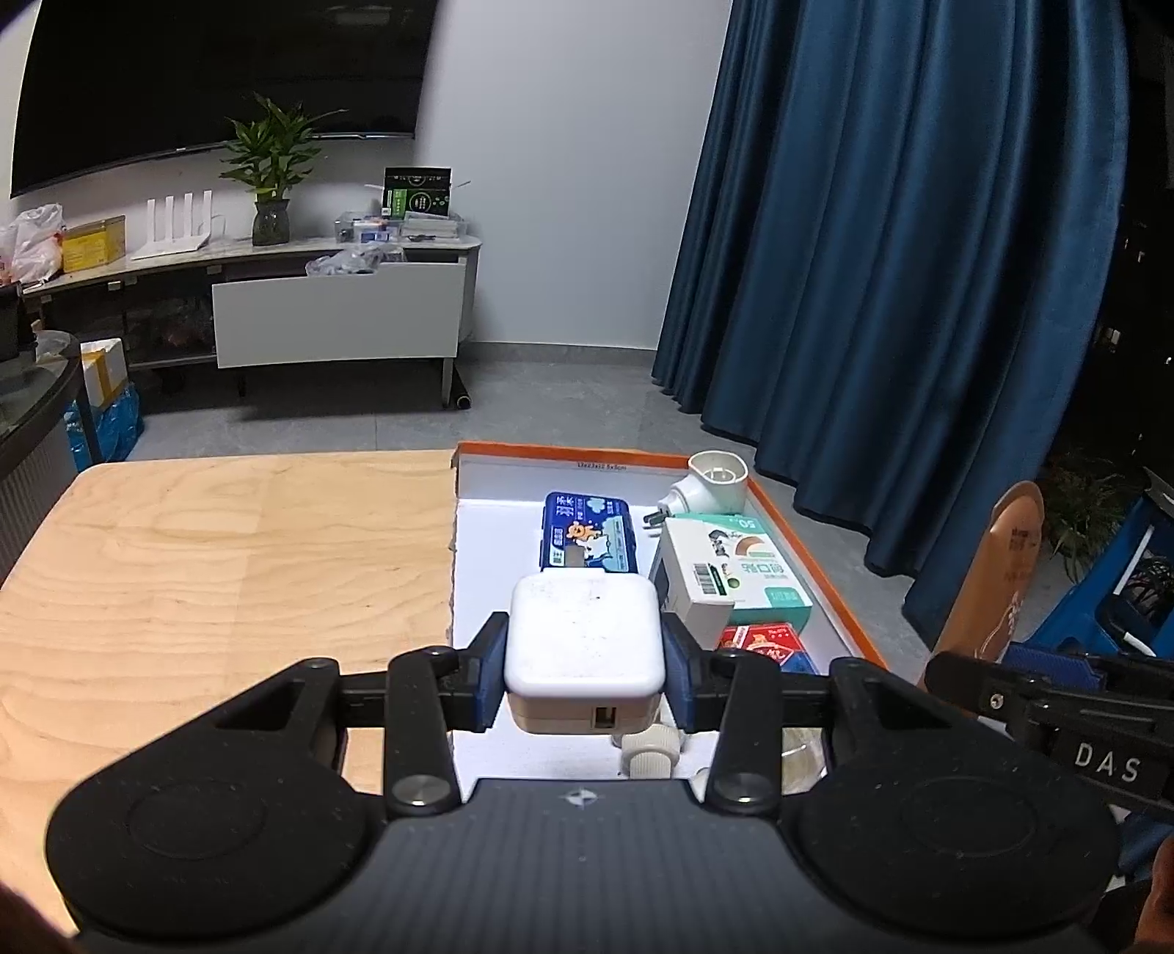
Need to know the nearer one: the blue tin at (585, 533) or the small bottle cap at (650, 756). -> The small bottle cap is closest.
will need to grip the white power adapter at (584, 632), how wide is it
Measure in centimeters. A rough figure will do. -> 4 cm or so.
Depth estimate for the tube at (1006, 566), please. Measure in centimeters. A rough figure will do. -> I'd estimate 15 cm.
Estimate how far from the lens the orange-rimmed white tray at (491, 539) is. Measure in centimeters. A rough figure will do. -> It's about 38 cm away.
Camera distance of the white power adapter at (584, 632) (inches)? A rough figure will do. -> The white power adapter at (584, 632) sits about 5 in away.
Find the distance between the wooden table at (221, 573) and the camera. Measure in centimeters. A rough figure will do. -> Looks like 30 cm.
